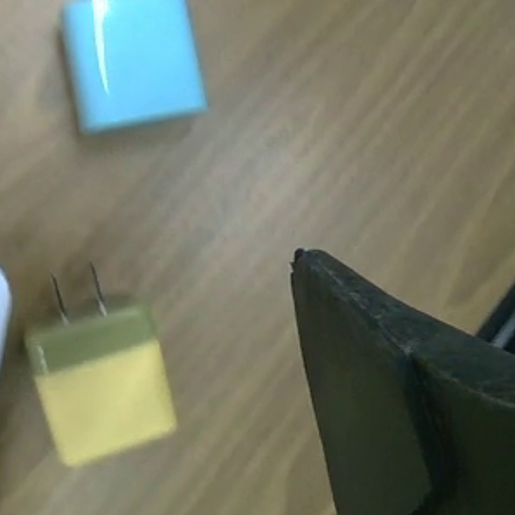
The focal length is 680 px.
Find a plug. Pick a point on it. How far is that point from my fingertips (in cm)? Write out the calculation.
Where the fingertips would meet: at (137, 260), depth: about 14.9 cm
Plug: at (130, 47), depth: about 21.6 cm
Forward = object depth - fingertip depth = 21.6 - 14.9 = 6.7 cm
Right of the fingertips: about -0.5 cm
Down from the fingertips: about -6.0 cm
Distance = sqrt(forward^2 + right^2 + down^2) = sqrt(6.7^2 + (-0.5)^2 + (-6.0)^2) = 9.0 cm
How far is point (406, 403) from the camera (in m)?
0.083
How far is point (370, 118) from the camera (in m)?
0.264
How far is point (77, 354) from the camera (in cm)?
21.4
